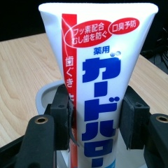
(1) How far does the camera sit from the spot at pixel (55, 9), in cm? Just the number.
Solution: 6.5
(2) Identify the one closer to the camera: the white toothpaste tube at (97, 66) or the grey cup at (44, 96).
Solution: white toothpaste tube
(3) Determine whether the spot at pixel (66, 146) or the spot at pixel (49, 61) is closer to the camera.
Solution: spot at pixel (66, 146)
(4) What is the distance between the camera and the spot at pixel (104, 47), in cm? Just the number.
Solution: 7.1
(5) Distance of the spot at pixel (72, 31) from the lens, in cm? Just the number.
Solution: 6.7
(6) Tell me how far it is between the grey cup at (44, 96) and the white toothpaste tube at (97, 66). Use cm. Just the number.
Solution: 13.0
